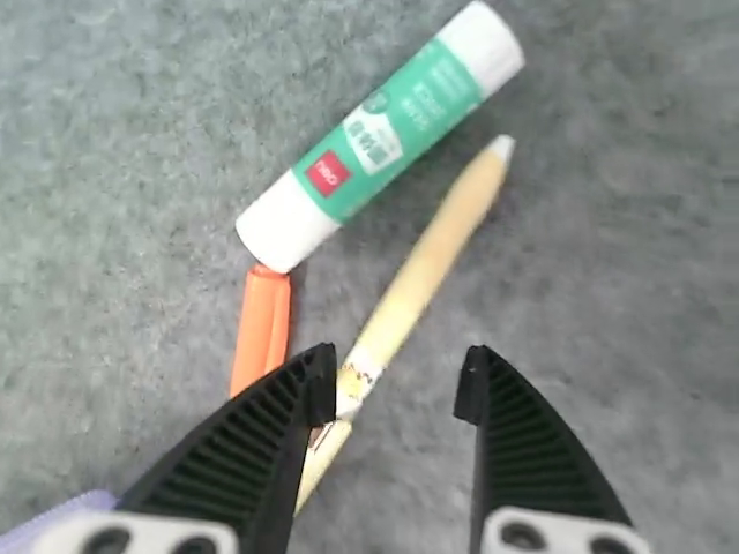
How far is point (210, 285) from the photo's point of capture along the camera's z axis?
0.158 meters

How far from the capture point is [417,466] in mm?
156

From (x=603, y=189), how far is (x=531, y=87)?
0.033 m

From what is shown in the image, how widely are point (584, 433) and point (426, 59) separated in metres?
0.109

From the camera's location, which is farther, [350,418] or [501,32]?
[350,418]

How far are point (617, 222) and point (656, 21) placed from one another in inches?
2.01

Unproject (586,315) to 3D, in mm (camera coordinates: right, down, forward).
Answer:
(57, 10, 144)

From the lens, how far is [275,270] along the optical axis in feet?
0.462

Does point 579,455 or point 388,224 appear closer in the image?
point 579,455

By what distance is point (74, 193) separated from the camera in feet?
0.525

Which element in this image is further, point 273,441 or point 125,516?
point 273,441

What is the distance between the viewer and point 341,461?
0.159 metres

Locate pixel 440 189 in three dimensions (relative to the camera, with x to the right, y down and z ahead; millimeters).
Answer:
(17, -24, 145)

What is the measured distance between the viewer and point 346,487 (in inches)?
6.30

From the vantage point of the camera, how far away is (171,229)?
157 millimetres

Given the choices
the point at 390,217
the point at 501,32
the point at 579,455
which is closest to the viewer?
the point at 579,455

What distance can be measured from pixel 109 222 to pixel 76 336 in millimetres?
39

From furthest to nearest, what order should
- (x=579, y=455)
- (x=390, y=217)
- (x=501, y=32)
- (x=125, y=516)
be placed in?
(x=390, y=217) → (x=501, y=32) → (x=579, y=455) → (x=125, y=516)

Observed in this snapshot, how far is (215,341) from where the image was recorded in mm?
160

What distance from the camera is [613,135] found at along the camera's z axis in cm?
13.7

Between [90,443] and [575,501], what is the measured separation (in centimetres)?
15.5

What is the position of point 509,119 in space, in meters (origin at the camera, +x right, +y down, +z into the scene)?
(0.035, -0.042, 0.140)

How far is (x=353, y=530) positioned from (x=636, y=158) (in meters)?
0.135
